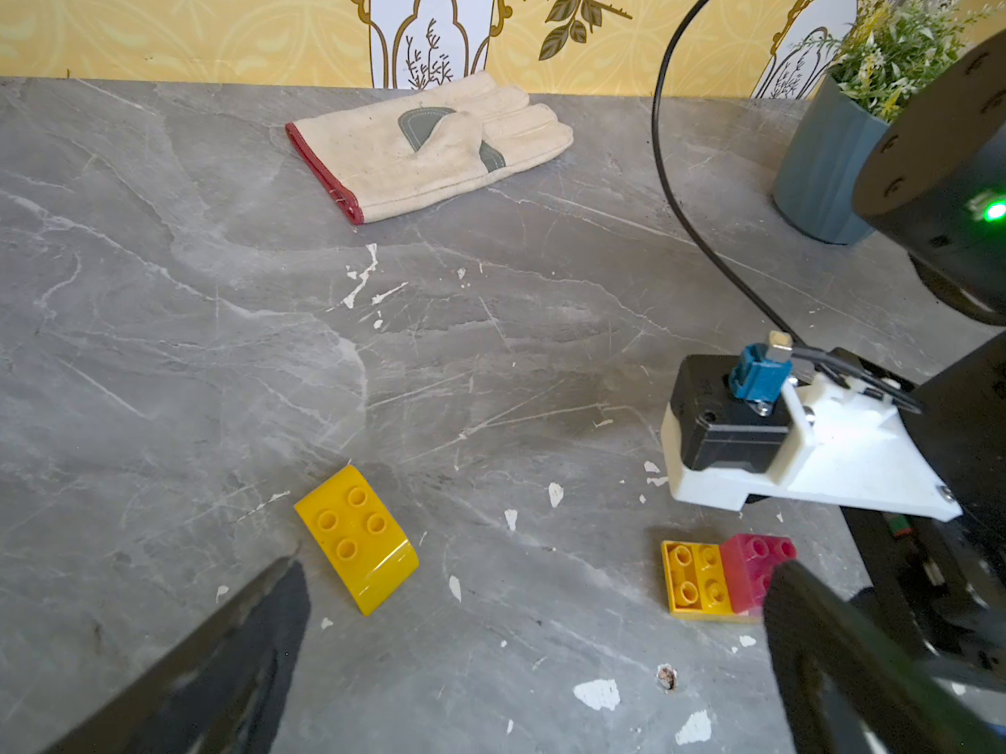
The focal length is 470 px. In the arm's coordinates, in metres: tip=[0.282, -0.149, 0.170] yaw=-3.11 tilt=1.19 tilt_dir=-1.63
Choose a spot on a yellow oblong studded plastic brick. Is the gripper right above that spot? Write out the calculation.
Yellow oblong studded plastic brick: pixel (362, 540)
Spot straight below the gripper: (454, 679)
Error right in the image ≈ -0.051 m
Error up in the image ≈ 0.048 m
Image right, in the arm's axes = (cos(yaw), sin(yaw)) = (cos(-3.11), sin(-3.11)) = (-1.000, -0.032)
Image up, in the arm's axes = (-sin(yaw), cos(yaw)) = (0.032, -1.000)
Move = error right * image right + error up * image up = -0.051 * (-1.000, -0.032) + 0.048 * (0.032, -1.000) = (0.053, -0.046) m
Target = tip + move = (0.282, -0.149) + (0.053, -0.046) = (0.335, -0.195) m
Length of the move = sqrt(0.053^2 + (-0.046)^2) = 0.070 m
Lined up (within 0.02 m)? 0.070 >= 0.02, so no
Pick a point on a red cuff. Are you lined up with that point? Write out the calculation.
Red cuff: pixel (343, 196)
Spot straight below the gripper: (454, 679)
Error right in the image ≈ -0.117 m
Error up in the image ≈ 0.286 m
Image right, in the arm's axes = (cos(yaw), sin(yaw)) = (cos(-3.11), sin(-3.11)) = (-1.000, -0.032)
Image up, in the arm's axes = (-sin(yaw), cos(yaw)) = (0.032, -1.000)
Move = error right * image right + error up * image up = -0.117 * (-1.000, -0.032) + 0.286 * (0.032, -1.000) = (0.126, -0.282) m
Target = tip + move = (0.282, -0.149) + (0.126, -0.282) = (0.408, -0.431) m
Length of the move = sqrt(0.126^2 + (-0.282)^2) = 0.309 m
Lined up (within 0.02 m)? 0.309 >= 0.02, so no
